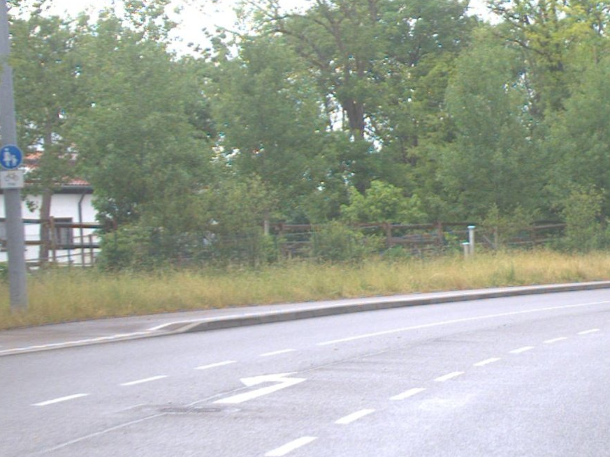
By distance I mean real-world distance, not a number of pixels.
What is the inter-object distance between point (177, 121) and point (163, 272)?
7016mm

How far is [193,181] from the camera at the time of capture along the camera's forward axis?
192 ft

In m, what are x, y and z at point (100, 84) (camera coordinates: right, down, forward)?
(-4.45, -3.12, 52.22)

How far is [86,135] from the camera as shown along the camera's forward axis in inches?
2043

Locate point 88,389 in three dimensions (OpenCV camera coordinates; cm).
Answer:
(-207, 154, 2297)

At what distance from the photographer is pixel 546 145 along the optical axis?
79.1 m

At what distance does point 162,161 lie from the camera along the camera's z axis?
58124 mm

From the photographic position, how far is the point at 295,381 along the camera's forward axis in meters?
24.1

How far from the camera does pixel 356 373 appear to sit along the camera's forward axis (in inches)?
1006

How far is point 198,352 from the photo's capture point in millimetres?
29842

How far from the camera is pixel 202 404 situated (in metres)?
21.2

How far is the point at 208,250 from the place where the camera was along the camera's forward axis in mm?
57686

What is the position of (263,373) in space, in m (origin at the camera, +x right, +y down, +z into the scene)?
(-0.45, 1.54, 25.47)
